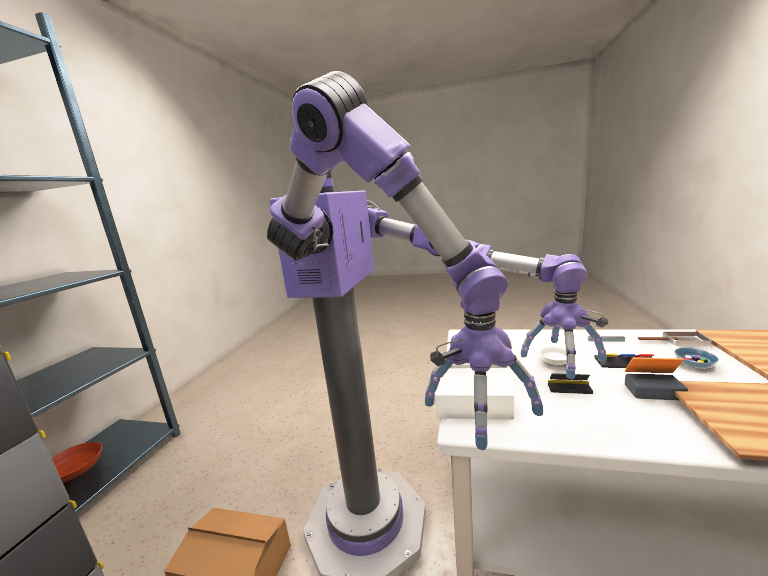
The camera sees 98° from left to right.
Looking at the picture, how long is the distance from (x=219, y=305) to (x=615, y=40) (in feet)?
17.202

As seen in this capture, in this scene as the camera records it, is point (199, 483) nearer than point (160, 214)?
Yes

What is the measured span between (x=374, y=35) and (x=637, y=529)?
393.3 cm

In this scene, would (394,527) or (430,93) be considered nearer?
(394,527)

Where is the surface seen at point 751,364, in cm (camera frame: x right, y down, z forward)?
(117.9, 24.5, 106.6)

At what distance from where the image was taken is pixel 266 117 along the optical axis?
163.54 inches

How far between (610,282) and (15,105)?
543.0cm

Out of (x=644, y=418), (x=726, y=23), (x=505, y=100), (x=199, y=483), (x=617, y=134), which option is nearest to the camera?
(x=644, y=418)

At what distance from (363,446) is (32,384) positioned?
179.7 centimetres

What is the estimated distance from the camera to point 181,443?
2110 millimetres

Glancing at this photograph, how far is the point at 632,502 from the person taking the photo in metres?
1.190

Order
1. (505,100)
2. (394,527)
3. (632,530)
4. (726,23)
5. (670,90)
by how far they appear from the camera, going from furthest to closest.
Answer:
1. (505,100)
2. (670,90)
3. (726,23)
4. (394,527)
5. (632,530)

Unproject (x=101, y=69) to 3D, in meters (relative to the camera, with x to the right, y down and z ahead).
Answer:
(-1.919, -1.484, 2.257)

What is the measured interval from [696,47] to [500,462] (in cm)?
334.8

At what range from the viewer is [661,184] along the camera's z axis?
300.3 cm

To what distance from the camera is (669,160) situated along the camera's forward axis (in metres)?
2.877

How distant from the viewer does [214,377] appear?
290.3 centimetres

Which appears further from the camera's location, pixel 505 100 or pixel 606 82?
pixel 505 100

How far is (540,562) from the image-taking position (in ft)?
3.390

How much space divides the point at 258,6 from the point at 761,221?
12.162 feet

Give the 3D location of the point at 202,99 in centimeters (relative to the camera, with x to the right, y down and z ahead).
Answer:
(-171.1, -177.7, 313.2)

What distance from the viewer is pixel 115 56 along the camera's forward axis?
2.351m

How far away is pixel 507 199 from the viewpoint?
512.1cm
